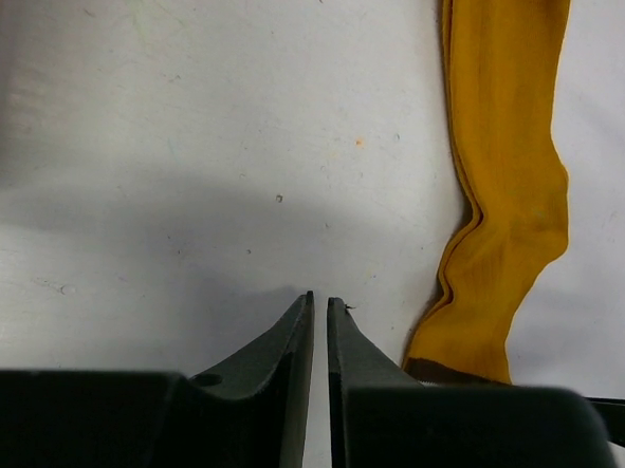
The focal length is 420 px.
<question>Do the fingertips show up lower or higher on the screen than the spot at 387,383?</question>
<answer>higher</answer>
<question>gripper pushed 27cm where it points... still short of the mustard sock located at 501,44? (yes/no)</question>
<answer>no</answer>
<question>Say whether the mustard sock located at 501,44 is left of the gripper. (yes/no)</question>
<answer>no</answer>
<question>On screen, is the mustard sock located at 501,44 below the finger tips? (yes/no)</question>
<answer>no</answer>
